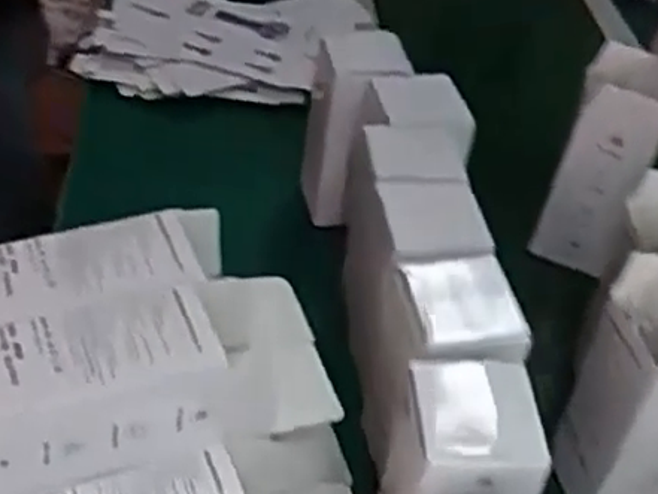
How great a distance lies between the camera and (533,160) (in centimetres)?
150.5

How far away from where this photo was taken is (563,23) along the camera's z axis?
1.261 meters

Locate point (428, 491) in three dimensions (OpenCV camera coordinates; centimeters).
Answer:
(5.7, 13.9, 54.7)

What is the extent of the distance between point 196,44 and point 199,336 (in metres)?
0.552

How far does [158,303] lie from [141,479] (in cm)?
10.8

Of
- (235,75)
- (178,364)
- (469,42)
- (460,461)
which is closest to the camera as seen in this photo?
(460,461)

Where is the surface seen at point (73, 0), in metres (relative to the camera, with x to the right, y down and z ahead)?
(-0.532, -0.513, 2.023)

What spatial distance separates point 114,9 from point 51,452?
67.4cm

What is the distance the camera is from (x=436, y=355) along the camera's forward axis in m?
0.572

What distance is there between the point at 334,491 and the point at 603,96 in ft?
1.258

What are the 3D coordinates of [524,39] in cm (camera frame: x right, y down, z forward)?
(26.4, -28.0, 130.3)

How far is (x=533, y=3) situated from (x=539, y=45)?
0.087 m

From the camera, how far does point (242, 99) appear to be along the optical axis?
3.403 feet

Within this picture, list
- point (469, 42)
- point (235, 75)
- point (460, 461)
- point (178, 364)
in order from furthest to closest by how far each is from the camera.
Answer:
point (469, 42)
point (235, 75)
point (178, 364)
point (460, 461)

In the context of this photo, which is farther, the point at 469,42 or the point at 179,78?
the point at 469,42

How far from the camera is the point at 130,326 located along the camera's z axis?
59.2 centimetres

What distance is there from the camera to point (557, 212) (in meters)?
0.871

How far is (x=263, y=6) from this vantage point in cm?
115.4

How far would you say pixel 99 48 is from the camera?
1064mm

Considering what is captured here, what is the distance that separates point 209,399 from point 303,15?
0.667m

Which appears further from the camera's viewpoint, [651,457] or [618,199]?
[618,199]

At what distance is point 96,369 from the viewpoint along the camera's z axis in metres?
0.567
